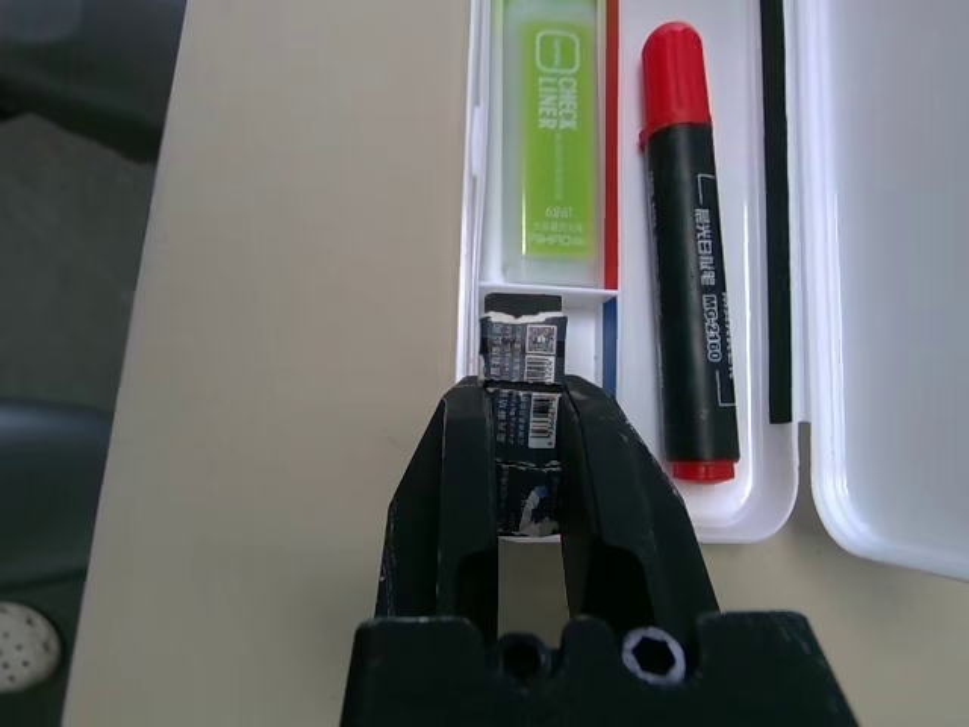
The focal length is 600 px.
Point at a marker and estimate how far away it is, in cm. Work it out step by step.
Pixel: (701, 443)
Opposite edges: (655, 256), (720, 251)
Apparent size = √((720 − 655)² + (256 − 251)²) = 65 px
Actual size ≈ 1.6 cm
Distance from the camera = focal length × actual size ÷ apparent size = 600 × 1.6 ÷ 65 = 14.8 cm
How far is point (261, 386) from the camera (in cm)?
15.0
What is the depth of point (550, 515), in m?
0.112
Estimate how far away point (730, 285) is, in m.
0.165
